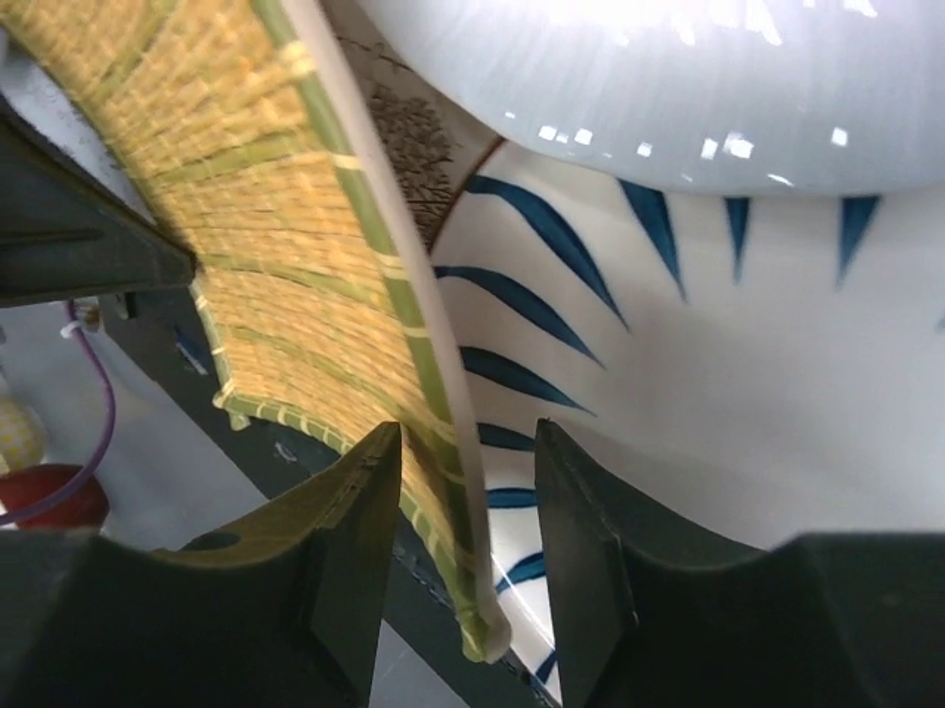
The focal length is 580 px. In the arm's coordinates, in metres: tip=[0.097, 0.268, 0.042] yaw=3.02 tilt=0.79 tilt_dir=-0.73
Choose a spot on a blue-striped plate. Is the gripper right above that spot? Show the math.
Blue-striped plate: pixel (694, 400)
Where the gripper would land: (467, 435)
Offset right in the image ≈ 0.047 m
Offset up in the image ≈ 0.017 m
Image right, in the arm's axes = (cos(yaw), sin(yaw)) = (cos(3.02), sin(3.02)) = (-0.993, 0.121)
Image up, in the arm's axes = (-sin(yaw), cos(yaw)) = (-0.121, -0.993)
Move = offset right * image right + offset up * image up = 0.047 * (-0.993, 0.121) + 0.017 * (-0.121, -0.993) = (-0.049, -0.011) m
Goal = tip + move = (0.097, 0.268) + (-0.049, -0.011) = (0.048, 0.257) m
Distance to move = sqrt((-0.049)^2 + (-0.011)^2) = 0.050 m
Lined up (within 0.02 m)? 0.050 >= 0.02, so no
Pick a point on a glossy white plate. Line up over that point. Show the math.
Glossy white plate: pixel (665, 75)
Where the gripper would land: (467, 435)
Offset right in the image ≈ 0.043 m
Offset up in the image ≈ 0.083 m
Image right, in the arm's axes = (cos(yaw), sin(yaw)) = (cos(3.02), sin(3.02)) = (-0.993, 0.121)
Image up, in the arm's axes = (-sin(yaw), cos(yaw)) = (-0.121, -0.993)
Move = offset right * image right + offset up * image up = 0.043 * (-0.993, 0.121) + 0.083 * (-0.121, -0.993) = (-0.053, -0.077) m
Goal = tip + move = (0.097, 0.268) + (-0.053, -0.077) = (0.044, 0.191) m
Distance to move = sqrt((-0.053)^2 + (-0.077)^2) = 0.093 m
Lined up before the move (within 0.02 m)? 0.093 >= 0.02, so no
